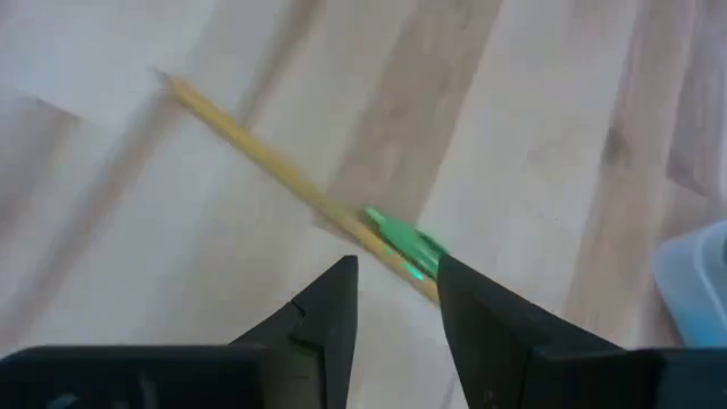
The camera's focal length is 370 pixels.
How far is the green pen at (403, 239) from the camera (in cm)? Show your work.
Real size ≈ 1.4 cm
Endpoints: (396, 250), (413, 226)
Size in pixels = √((413 − 396)² + (250 − 226)²) = 29 px
Distance = focal length × real size ÷ size in pixels = 370 × 1.4 ÷ 29 = 17.9 cm
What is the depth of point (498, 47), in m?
0.21
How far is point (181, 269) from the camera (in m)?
0.15
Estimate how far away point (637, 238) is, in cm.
20.4
